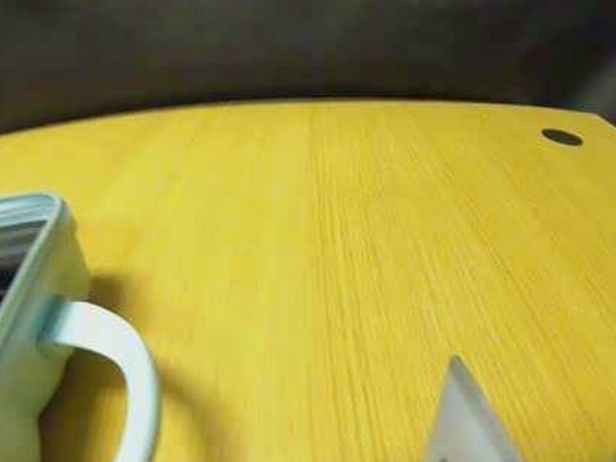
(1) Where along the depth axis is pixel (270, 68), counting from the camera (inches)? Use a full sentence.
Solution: The distance from the camera to pixel (270, 68) is 22.3 in.
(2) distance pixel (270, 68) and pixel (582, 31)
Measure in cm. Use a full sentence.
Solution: The real-world distance between pixel (270, 68) and pixel (582, 31) is approximately 40.8 cm.
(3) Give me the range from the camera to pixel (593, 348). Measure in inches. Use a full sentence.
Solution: The distance between the lens and pixel (593, 348) is 8.4 in.
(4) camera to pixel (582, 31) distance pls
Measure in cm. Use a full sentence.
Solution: Along the camera's viewing axis, pixel (582, 31) is 50.4 cm out.
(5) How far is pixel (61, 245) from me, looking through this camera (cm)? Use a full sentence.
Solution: Pixel (61, 245) appears at a camera distance of 20.9 cm.
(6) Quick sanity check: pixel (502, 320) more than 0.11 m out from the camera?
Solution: Yes
